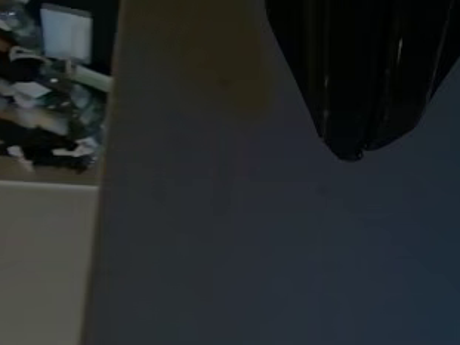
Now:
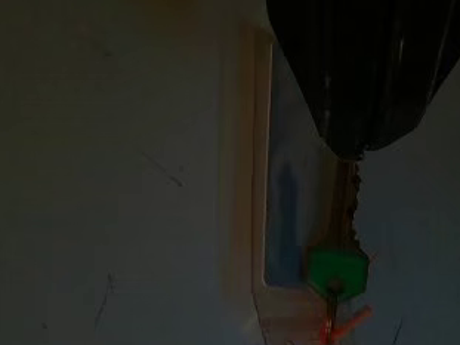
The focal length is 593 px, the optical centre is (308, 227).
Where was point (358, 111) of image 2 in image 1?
on the gripper
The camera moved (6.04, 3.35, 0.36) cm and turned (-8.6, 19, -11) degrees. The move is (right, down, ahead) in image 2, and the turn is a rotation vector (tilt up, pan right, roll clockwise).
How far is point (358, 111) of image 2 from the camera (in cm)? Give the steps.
Match in image 1: it moves with the camera, so can't triangulate
Estimated depth ≈ 8.5 cm
